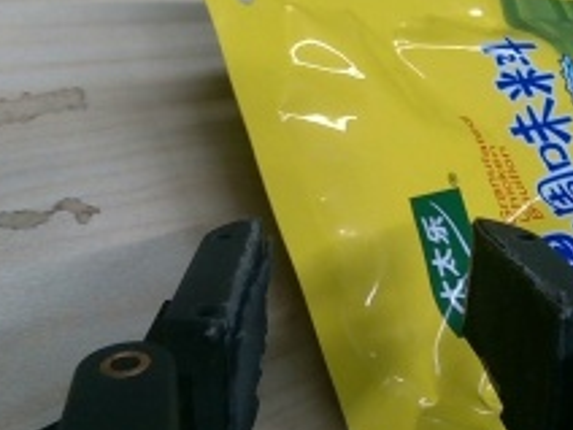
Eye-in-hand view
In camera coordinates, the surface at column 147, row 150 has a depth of 13.1 cm.
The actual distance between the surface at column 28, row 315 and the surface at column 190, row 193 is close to 4.1 cm.
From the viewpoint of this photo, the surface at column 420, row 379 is 11.7 cm away.
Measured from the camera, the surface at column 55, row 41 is 13.5 cm away.
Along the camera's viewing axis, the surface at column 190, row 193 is 13.0 cm out.
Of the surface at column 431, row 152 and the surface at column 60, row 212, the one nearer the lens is the surface at column 60, row 212.
